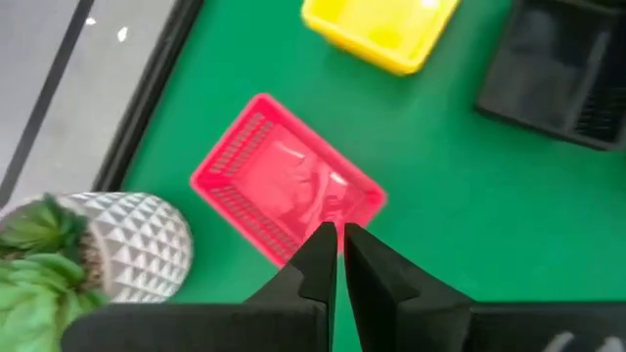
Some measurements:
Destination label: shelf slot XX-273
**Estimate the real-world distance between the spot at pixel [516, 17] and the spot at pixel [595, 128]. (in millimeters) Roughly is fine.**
Around 121 mm.

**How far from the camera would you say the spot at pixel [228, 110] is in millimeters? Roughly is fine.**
Around 354 mm.

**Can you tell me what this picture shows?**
A black gripper is above a green surface with pink-red, yellow and black plastic baskets, next to a succulent in a white textured pot.

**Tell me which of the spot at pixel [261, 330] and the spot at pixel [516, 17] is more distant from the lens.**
The spot at pixel [516, 17].

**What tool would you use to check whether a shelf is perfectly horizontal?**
A spirit level

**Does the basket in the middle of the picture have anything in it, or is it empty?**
It's empty

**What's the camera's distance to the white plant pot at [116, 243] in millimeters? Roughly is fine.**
Around 248 mm.

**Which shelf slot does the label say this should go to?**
It should go to shelf slot XX-273.

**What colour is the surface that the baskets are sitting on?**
Green

